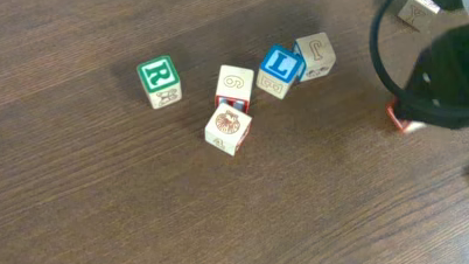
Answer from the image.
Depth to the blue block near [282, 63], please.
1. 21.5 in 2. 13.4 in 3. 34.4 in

2

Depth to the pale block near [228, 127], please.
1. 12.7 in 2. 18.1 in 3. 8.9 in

1

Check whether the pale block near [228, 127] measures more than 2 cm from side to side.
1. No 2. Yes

2

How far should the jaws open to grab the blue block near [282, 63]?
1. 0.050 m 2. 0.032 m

2

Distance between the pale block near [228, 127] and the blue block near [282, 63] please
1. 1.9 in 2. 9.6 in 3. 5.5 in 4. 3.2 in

4

